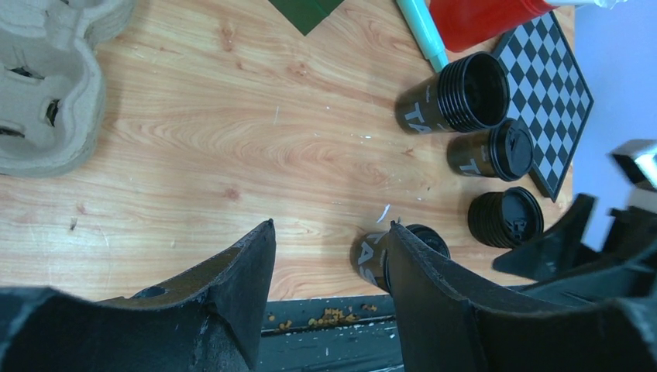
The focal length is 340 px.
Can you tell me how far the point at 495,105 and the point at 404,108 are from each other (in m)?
0.115

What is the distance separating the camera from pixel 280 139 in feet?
1.280

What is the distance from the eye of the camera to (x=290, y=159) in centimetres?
39.6

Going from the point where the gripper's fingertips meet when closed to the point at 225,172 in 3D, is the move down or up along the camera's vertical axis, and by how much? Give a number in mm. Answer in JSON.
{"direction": "up", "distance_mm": 35}

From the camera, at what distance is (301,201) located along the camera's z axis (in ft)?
1.318

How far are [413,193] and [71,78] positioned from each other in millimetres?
410

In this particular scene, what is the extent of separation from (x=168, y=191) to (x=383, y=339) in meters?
0.335

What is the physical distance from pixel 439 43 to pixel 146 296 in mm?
525

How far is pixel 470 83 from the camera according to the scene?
17.04 inches

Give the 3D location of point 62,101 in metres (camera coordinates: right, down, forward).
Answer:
(-0.191, -0.061, 0.233)

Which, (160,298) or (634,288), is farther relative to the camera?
(634,288)

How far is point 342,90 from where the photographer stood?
0.437 m

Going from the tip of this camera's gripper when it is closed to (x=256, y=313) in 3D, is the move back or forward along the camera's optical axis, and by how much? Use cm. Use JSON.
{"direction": "back", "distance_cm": 4.0}

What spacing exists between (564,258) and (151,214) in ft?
1.356

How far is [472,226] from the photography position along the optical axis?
21.51 inches

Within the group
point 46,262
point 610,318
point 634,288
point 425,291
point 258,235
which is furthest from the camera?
point 46,262

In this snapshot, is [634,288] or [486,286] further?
[634,288]

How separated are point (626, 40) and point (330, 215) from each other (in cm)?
82.7

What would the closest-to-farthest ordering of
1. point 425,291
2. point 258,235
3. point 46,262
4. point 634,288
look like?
point 425,291
point 258,235
point 634,288
point 46,262

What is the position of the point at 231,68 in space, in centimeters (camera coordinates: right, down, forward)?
(-11.2, -13.1, 36.3)

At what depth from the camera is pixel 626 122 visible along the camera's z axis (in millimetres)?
730

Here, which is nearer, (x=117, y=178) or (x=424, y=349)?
(x=424, y=349)

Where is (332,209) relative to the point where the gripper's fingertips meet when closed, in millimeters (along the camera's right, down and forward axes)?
(-1, 8, 274)

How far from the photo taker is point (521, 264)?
1.144 ft

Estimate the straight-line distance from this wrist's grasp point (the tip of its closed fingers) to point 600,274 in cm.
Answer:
23.4

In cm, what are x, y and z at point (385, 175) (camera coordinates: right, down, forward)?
(7.1, -1.9, 47.0)

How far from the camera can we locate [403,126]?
18.74 inches
